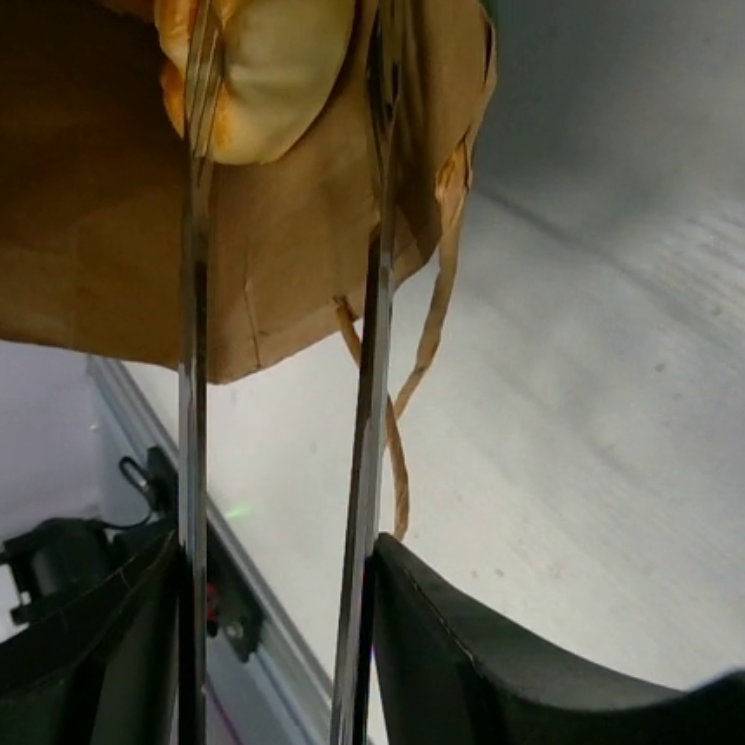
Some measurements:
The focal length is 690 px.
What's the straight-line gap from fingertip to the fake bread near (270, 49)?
11.8 cm
